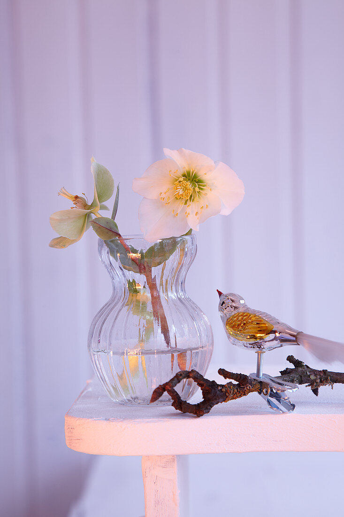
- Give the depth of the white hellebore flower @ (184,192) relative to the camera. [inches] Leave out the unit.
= 16.2
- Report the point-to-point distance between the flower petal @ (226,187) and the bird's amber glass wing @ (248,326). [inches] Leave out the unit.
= 3.5
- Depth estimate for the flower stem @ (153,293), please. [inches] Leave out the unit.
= 17.1
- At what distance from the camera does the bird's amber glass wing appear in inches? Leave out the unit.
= 15.8
